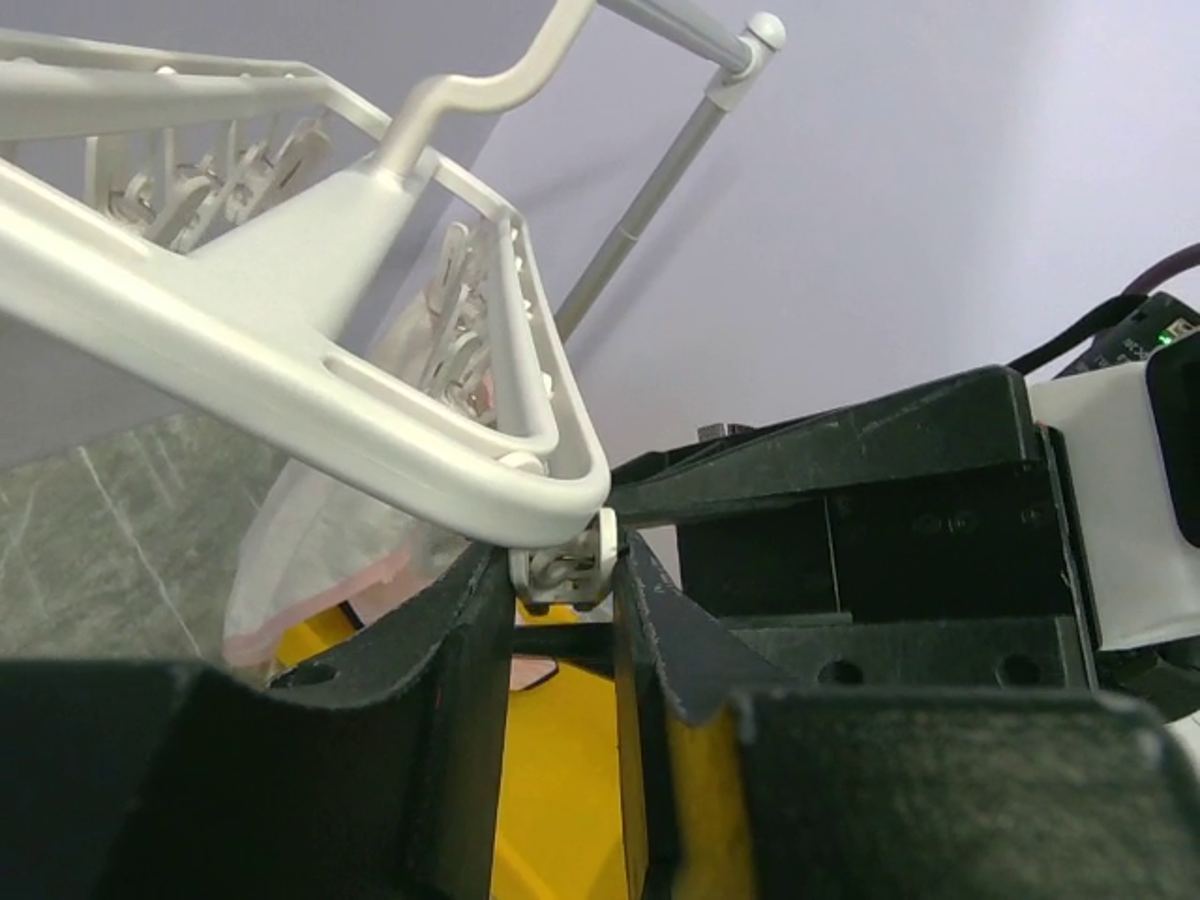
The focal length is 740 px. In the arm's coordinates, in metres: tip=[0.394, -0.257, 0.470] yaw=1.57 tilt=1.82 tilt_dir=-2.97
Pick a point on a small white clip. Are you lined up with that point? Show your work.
Small white clip: at (567, 563)
Where the gripper would land if lowered vertically: (568, 541)
Gap right in the image ~ 0.001 m
Gap up in the image ~ -0.005 m
Image right, in the arm's axes = (cos(yaw), sin(yaw)) = (cos(1.57), sin(1.57)) = (0.001, 1.000)
Image up, in the arm's axes = (-sin(yaw), cos(yaw)) = (-1.000, 0.001)
Move = gap right * image right + gap up * image up = 0.001 * (0.001, 1.000) + (-0.005) * (-1.000, 0.001) = (0.005, 0.001) m
Target = tip + move = (0.394, -0.257) + (0.005, 0.001) = (0.399, -0.256) m
Length of the move = sqrt(0.005**2 + 0.001**2) = 0.005 m
Lined up (within 0.02 m)? 0.005 < 0.02, so yes
